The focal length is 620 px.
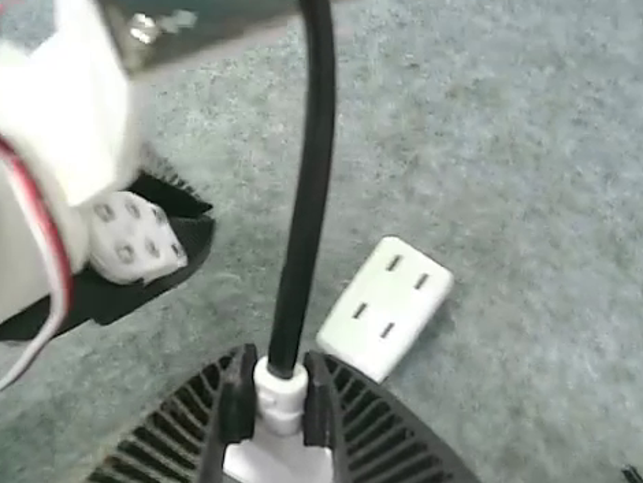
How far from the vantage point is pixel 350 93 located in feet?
1.044

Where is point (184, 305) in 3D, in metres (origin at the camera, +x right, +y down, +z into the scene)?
(-0.056, 0.026, 0.250)

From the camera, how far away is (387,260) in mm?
241

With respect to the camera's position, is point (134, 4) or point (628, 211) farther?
point (628, 211)

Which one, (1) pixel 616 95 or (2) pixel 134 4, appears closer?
(2) pixel 134 4

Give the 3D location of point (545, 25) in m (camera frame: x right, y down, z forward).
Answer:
(0.116, -0.112, 0.332)

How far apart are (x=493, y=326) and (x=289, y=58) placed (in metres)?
0.174

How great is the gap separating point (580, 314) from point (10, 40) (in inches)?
11.98

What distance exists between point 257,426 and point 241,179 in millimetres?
171

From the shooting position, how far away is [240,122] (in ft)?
0.996

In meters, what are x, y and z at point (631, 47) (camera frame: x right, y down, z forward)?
(0.156, -0.098, 0.323)

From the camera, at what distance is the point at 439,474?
0.302 feet

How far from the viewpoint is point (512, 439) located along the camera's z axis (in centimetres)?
22.8

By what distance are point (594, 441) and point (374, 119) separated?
0.172 m

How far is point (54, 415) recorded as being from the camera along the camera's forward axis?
0.226m

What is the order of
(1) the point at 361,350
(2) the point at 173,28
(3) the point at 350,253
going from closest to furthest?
1. (2) the point at 173,28
2. (1) the point at 361,350
3. (3) the point at 350,253

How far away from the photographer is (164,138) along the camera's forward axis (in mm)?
295

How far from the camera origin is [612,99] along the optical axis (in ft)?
1.006

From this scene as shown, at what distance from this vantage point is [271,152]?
0.967 ft

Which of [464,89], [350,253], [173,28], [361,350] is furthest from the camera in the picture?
[464,89]

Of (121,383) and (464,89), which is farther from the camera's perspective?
(464,89)

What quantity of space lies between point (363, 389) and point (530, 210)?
193mm

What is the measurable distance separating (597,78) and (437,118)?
0.081 m
